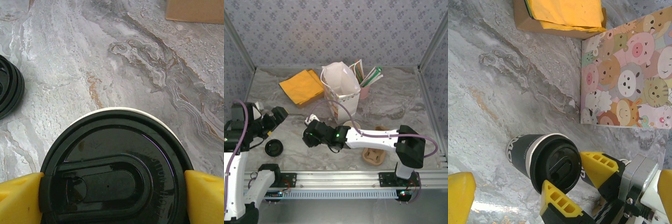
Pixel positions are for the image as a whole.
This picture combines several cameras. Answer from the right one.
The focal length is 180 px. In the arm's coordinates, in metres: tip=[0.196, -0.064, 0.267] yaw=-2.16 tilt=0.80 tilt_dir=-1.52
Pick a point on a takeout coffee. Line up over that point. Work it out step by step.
Takeout coffee: at (521, 154)
Spot straight below the gripper: (463, 133)
Error right in the image ≈ 0.064 m
Error up in the image ≈ -0.029 m
Image right, in the arm's axes = (cos(yaw), sin(yaw)) = (cos(-2.16), sin(-2.16)) = (-0.556, -0.831)
Image up, in the arm's axes = (-sin(yaw), cos(yaw)) = (0.831, -0.556)
Move = error right × image right + error up × image up = 0.064 × (-0.556, -0.831) + (-0.029) × (0.831, -0.556) = (-0.060, -0.037) m
Goal = tip + move = (0.196, -0.064) + (-0.060, -0.037) = (0.136, -0.101) m
Length of the move = √((-0.060)² + (-0.037)²) = 0.070 m
Lined up before the move (within 0.02 m)? 0.070 ≥ 0.02, so no
